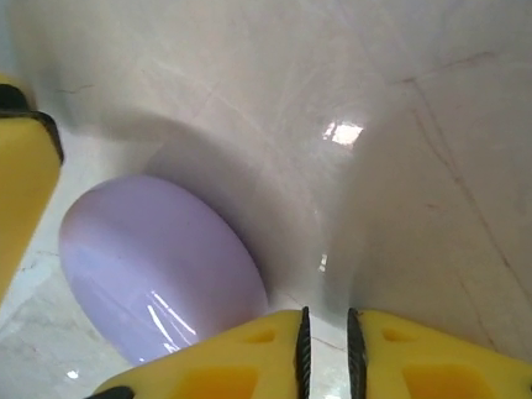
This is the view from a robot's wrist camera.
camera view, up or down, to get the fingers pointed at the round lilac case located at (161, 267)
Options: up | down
up
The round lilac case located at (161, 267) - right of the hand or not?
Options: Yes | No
No
